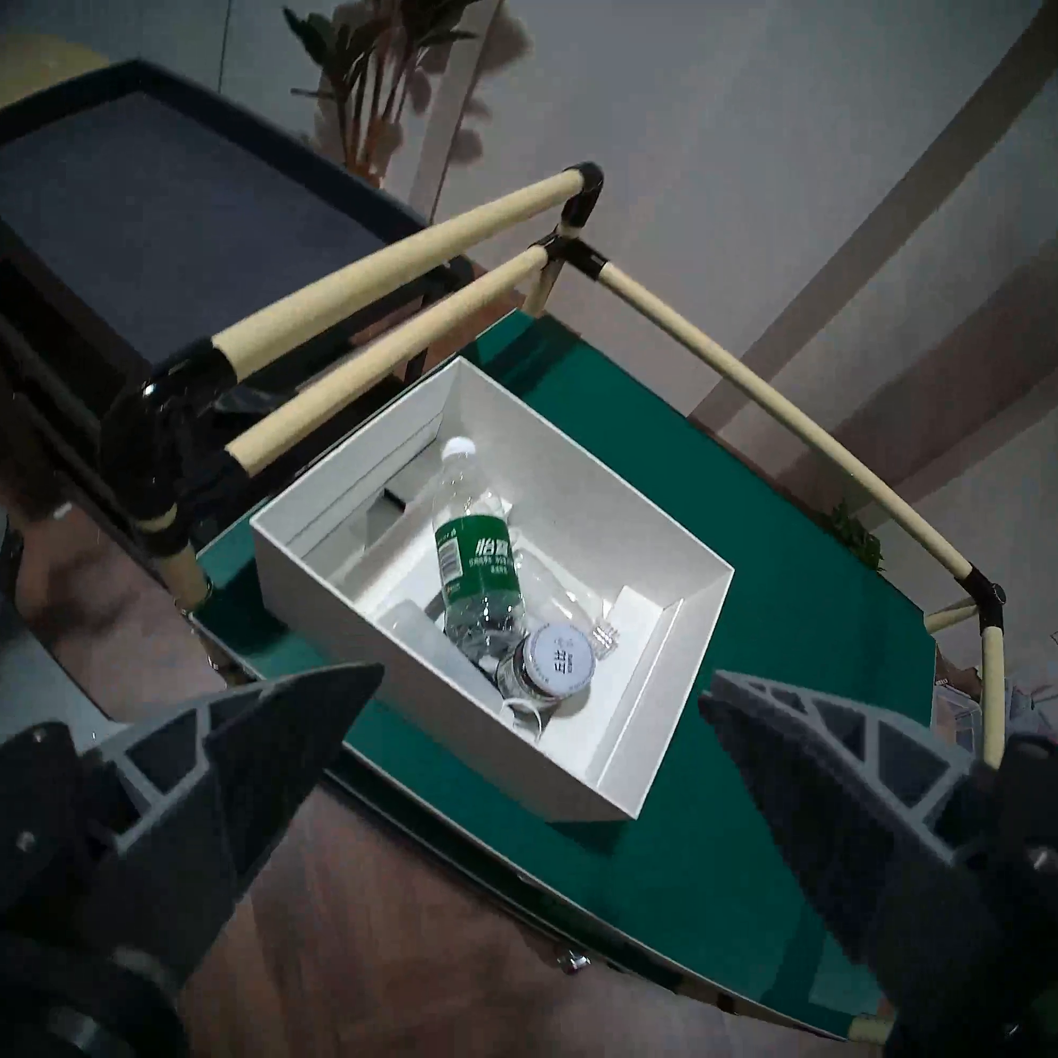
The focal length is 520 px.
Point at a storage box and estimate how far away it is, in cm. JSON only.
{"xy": [342, 552], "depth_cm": 40.8}
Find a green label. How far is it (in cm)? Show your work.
Location: (475, 560)
Edges: (469, 515), (481, 593)
Apparent size = √((481 − 469)² + (593 − 515)²) = 79 px
Real size ≈ 6.3 cm
Depth = focal length × real size ÷ apparent size = 520 × 6.3 ÷ 79 = 41.5 cm
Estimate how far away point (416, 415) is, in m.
0.42
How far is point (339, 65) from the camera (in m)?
1.35
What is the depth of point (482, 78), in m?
1.58
